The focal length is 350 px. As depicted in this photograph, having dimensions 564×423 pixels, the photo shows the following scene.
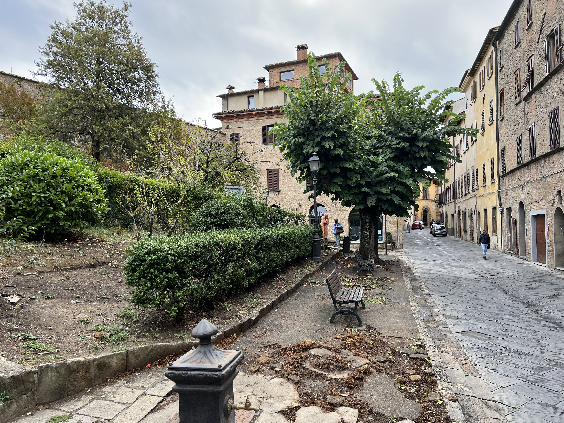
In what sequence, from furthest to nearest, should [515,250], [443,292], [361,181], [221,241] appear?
[515,250] → [361,181] → [443,292] → [221,241]

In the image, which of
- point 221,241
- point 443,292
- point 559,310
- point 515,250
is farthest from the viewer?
point 515,250

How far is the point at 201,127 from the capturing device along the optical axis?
17.0m

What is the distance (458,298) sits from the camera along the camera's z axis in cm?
898

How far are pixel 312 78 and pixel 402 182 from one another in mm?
4859

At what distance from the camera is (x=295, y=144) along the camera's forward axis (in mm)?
12258

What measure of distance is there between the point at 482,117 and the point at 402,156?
17567mm

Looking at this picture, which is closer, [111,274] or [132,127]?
[111,274]

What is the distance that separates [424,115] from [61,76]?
20.5 metres

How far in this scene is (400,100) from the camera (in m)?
12.9

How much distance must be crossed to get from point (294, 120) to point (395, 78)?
14.4ft

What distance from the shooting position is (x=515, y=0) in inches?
697

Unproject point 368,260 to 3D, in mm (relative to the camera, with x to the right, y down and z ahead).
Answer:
(2952, 1692, 12070)

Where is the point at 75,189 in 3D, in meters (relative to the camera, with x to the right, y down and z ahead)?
(-4.45, -0.47, 7.59)

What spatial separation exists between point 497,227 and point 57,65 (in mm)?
28709

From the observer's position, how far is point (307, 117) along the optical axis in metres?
11.8

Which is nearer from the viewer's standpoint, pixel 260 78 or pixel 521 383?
pixel 521 383

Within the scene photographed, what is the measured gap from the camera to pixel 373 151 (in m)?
13.3

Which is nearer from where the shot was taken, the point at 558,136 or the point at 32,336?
the point at 32,336

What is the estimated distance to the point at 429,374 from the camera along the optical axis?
4.12 metres

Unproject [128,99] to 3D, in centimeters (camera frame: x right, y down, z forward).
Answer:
(-998, -725, 2286)

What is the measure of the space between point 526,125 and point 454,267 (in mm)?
7923

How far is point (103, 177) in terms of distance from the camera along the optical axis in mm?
11898
